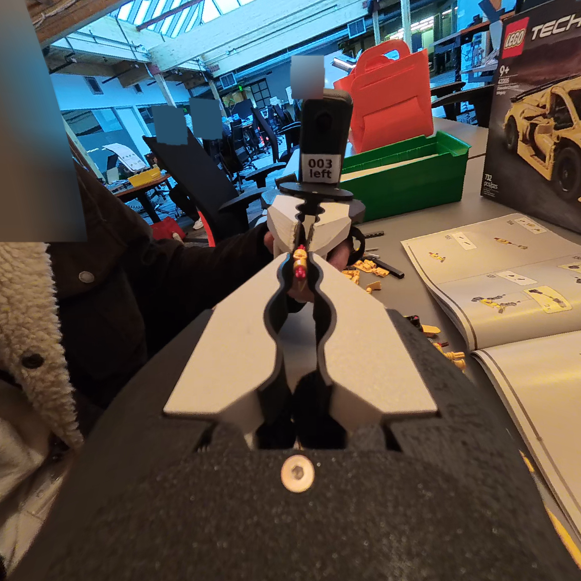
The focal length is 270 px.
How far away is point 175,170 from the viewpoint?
110.5 cm

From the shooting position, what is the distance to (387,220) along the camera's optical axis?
1.859ft

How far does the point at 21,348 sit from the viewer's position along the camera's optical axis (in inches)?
9.79

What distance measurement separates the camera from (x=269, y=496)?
0.156ft

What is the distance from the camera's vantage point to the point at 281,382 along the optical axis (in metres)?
0.080

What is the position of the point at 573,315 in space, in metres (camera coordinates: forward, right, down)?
(0.241, 0.261, 0.023)

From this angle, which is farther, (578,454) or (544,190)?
(544,190)

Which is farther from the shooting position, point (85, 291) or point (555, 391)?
point (85, 291)

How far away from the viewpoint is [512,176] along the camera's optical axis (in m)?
0.430

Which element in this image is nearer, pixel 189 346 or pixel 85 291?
pixel 189 346

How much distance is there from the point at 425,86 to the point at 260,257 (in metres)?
0.972

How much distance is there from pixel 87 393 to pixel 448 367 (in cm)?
36.8

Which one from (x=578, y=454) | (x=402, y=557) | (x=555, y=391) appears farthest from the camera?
(x=555, y=391)

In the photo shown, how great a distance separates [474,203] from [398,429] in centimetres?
59.4

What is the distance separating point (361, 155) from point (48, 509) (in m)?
0.807

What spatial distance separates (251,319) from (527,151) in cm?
52.6

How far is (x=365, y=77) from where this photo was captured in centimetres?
86.7

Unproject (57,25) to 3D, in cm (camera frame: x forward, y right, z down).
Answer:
(403.2, -334.7, -382.2)

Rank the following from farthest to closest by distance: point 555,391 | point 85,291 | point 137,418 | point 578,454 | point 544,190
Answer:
point 544,190
point 85,291
point 555,391
point 578,454
point 137,418

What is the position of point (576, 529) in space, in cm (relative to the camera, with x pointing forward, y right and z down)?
(15.9, 17.2, 14.3)

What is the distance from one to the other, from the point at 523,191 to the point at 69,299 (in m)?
0.638

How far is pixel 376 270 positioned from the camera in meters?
0.430

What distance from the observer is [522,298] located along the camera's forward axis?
0.265m
